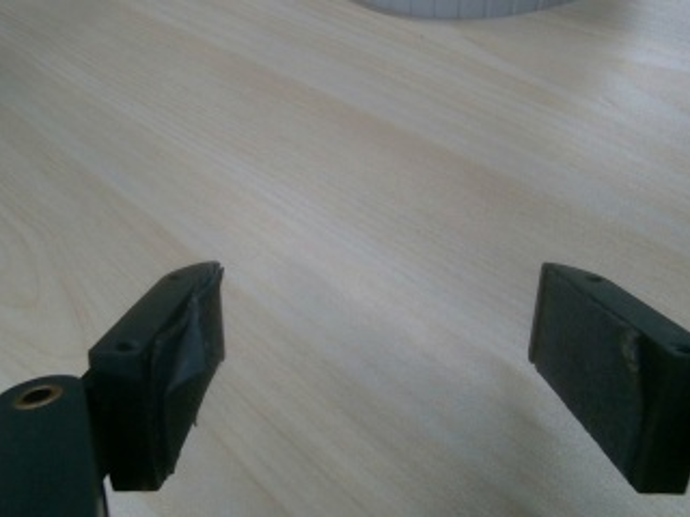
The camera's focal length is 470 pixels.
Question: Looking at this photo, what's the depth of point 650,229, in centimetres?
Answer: 13.9 cm

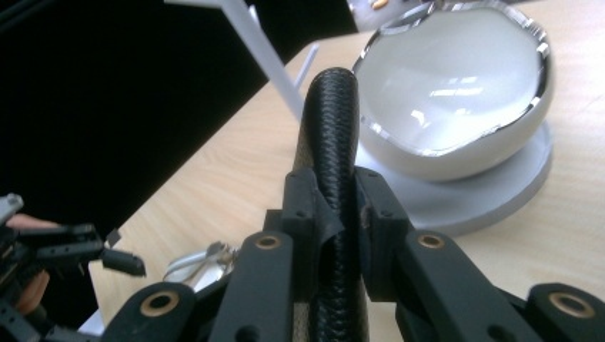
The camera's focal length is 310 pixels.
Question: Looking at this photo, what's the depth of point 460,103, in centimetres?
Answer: 23.0 cm

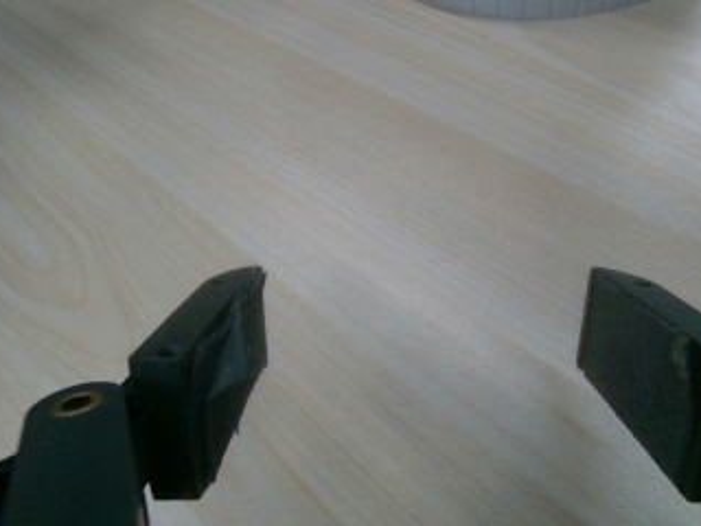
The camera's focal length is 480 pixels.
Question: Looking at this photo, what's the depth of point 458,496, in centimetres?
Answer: 11.3 cm

